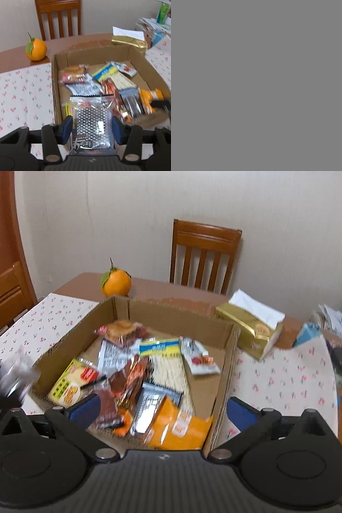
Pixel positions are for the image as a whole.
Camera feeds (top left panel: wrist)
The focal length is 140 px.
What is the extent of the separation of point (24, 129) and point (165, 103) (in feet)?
0.52

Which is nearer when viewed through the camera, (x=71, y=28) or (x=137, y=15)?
(x=71, y=28)

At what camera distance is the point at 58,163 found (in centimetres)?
5.7

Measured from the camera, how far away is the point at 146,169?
48 mm

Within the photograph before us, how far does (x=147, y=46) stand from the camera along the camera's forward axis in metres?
0.43

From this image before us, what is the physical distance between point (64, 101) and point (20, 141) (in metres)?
0.25

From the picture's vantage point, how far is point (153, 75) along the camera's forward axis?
320mm

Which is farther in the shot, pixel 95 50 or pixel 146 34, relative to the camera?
pixel 146 34

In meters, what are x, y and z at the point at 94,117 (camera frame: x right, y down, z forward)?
(0.009, 0.036, 0.147)

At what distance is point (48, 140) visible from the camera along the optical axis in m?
0.08

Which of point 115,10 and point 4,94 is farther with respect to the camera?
point 115,10

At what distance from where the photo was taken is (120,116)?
274mm

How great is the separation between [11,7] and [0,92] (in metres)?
0.96

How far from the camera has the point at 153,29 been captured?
3.148 ft

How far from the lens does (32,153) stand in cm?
24.9

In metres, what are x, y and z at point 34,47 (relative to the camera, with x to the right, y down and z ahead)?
(-0.174, -0.130, 0.427)

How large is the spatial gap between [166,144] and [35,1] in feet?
3.86

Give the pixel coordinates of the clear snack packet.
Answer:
(92,120)
